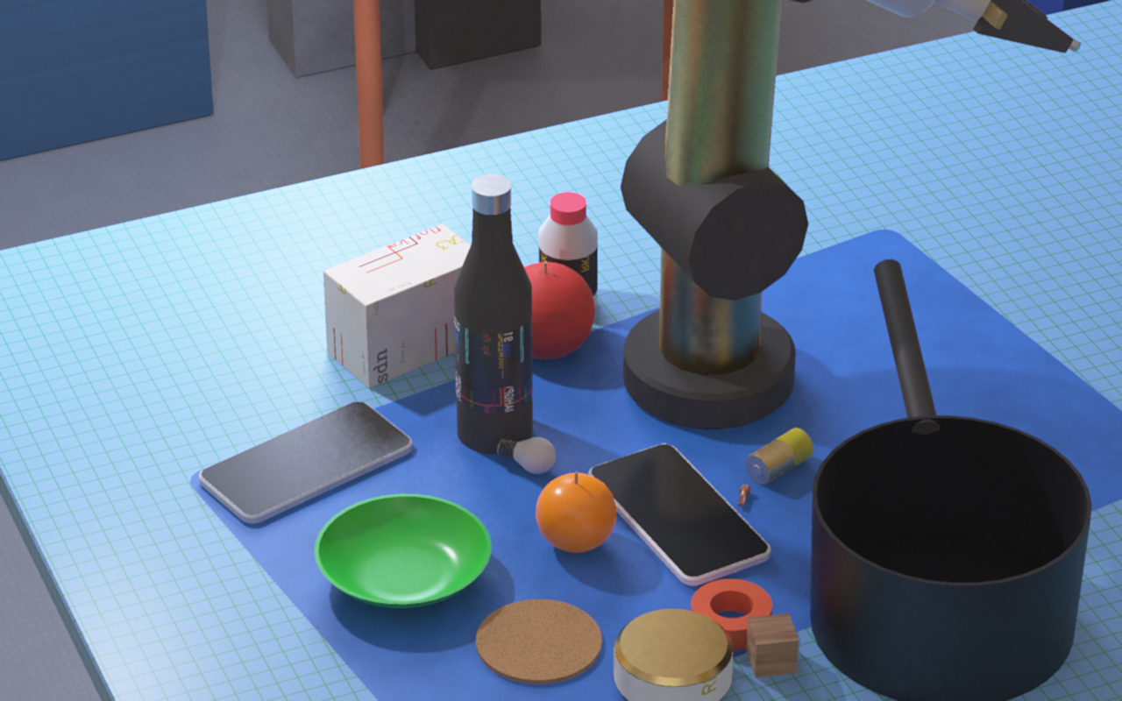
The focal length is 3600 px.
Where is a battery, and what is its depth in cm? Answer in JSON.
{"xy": [779, 456], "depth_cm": 278.0}
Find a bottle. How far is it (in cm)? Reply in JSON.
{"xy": [493, 327], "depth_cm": 275.1}
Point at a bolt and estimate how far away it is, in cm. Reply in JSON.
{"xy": [744, 493], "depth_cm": 276.9}
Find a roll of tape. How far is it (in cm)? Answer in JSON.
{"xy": [732, 600], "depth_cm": 265.8}
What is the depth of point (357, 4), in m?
4.008
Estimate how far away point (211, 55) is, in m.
4.669
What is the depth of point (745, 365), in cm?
285.5
